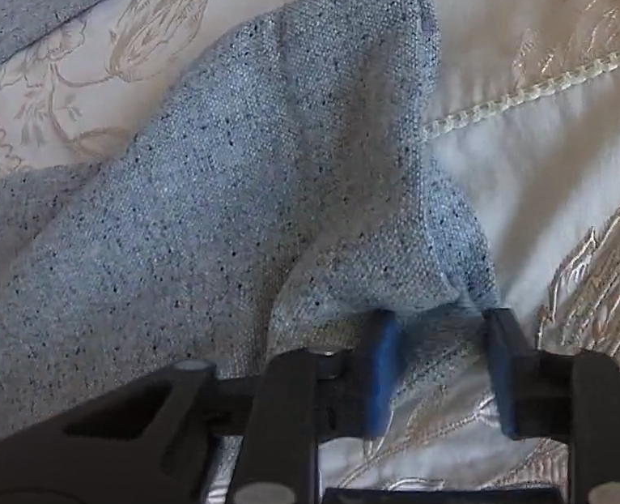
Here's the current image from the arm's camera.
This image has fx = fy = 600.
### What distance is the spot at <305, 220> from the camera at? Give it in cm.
It's about 18.5 cm away.

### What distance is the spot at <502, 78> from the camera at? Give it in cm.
It's about 16.0 cm away.

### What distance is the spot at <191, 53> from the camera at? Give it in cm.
It's about 24.1 cm away.

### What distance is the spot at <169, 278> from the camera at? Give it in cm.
It's about 20.5 cm away.

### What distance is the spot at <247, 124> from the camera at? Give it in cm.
It's about 19.3 cm away.

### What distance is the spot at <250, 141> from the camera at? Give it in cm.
It's about 19.3 cm away.

